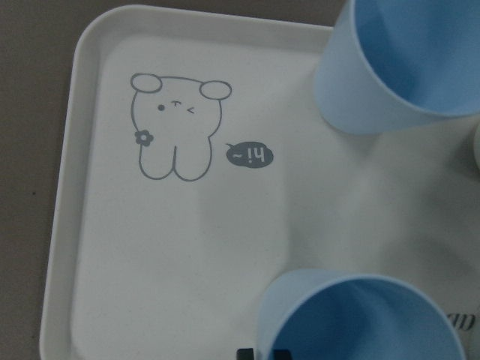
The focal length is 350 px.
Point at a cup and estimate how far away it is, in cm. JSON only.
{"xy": [319, 314], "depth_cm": 19.8}
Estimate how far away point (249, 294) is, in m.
0.202
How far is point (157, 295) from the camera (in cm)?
19.7
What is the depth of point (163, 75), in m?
0.208
